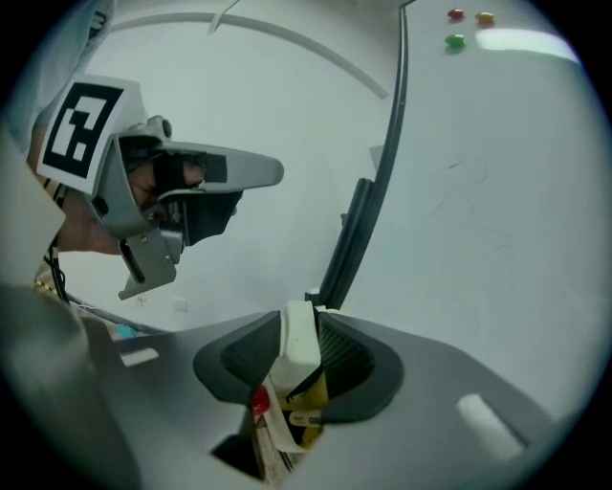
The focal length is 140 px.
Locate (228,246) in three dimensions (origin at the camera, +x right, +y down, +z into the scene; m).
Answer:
(-0.379, 0.015, 0.657)

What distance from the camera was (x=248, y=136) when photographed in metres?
0.563

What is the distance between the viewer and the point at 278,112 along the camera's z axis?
1.876 feet

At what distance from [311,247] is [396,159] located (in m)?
0.700

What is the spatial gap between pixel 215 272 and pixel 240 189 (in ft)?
2.361

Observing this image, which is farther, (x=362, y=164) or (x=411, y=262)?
(x=362, y=164)

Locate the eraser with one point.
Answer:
[298, 342]

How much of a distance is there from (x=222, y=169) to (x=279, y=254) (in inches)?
27.15

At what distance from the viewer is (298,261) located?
81.2 cm

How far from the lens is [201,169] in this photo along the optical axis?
0.076 m

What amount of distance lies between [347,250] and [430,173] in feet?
0.399

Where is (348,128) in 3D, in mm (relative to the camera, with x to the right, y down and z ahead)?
(259, -691, 718)

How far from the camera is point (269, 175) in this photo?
4.53 inches

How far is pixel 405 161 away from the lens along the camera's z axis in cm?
12.3

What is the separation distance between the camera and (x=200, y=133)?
1.561 ft

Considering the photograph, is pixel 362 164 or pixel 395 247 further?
pixel 362 164

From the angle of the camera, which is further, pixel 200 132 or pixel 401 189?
pixel 200 132

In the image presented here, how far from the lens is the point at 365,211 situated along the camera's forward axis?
0.543 ft
